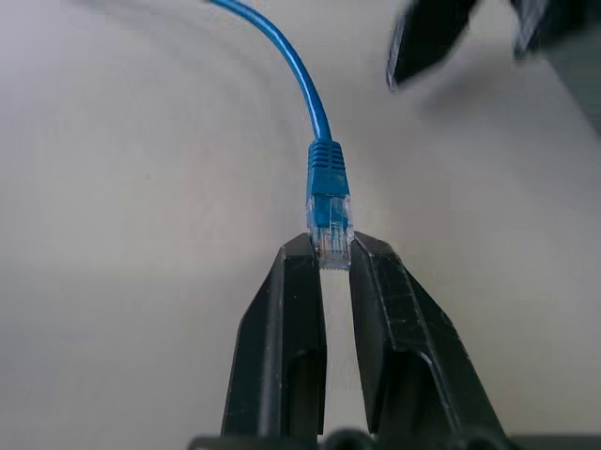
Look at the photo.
In this image, the depth of the point at (386, 277) is roughly seventy-two millimetres.
The point at (228, 118) lies at a distance from the point at (326, 145) of about fifty-seven millimetres.
The distance from the camera to the point at (326, 145) is one hundred ten millimetres.
When the point at (412, 22) and the point at (331, 182) are compared by distance to the camera, the closer is the point at (331, 182).
From the lens, the point at (166, 227) is about one hundred twenty-six millimetres away.
Of the pair the point at (461, 351) and the point at (228, 118), the one farther out is the point at (228, 118).
